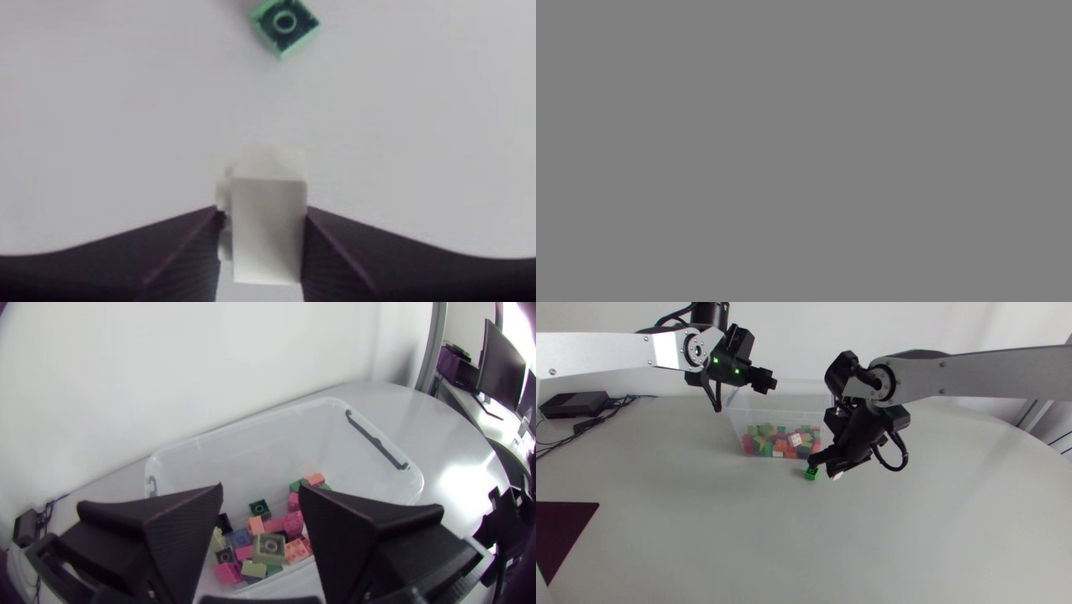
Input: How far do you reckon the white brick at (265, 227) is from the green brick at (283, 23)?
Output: 15.2 centimeters
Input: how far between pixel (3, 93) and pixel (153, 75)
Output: 13.5 centimeters
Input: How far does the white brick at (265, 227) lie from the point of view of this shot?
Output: 9.7 centimeters
